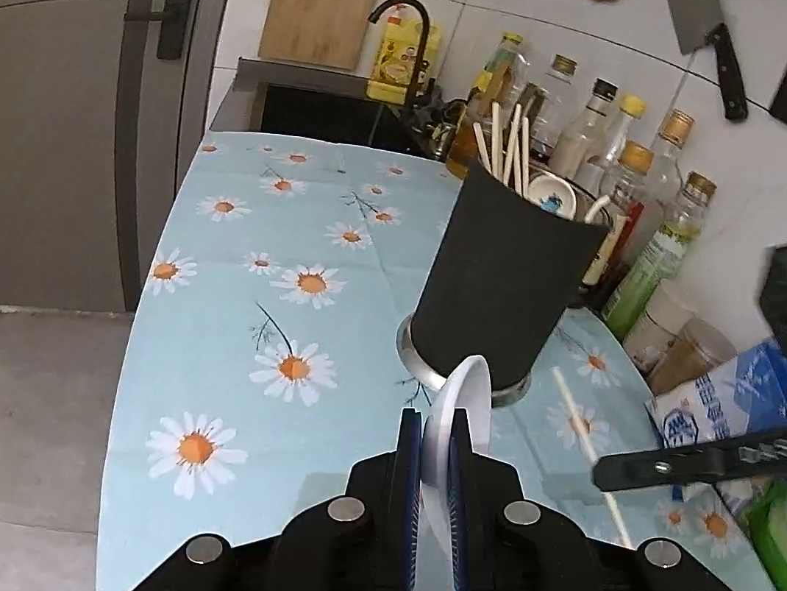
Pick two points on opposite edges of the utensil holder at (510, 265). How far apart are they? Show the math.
Real size: about 9.8 cm
Edges: (435, 258), (559, 317)
Size in the image = sqrt((559 - 435)^2 + (317 - 258)^2) = 137 px
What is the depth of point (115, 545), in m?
0.170
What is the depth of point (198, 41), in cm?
87.1
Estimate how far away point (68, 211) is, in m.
1.013
